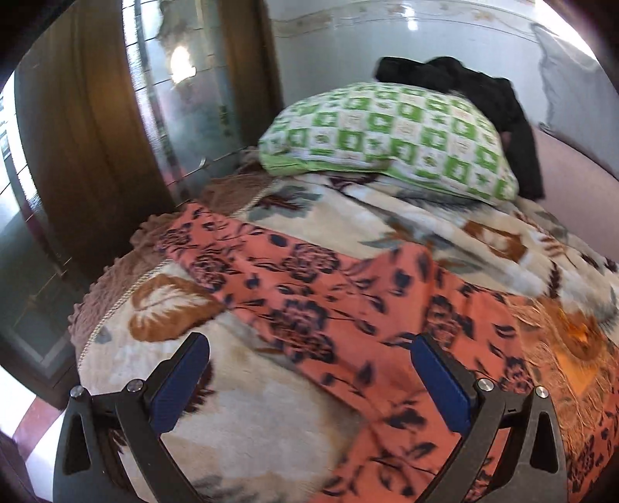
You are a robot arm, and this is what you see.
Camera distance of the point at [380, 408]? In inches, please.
About 5.9in.
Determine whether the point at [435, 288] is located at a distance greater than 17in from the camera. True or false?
False.
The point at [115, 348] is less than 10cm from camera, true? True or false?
False.
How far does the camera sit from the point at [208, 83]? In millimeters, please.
About 608mm.
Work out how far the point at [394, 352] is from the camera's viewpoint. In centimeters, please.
About 17.5cm.
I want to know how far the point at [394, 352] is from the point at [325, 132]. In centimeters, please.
About 35.7cm.
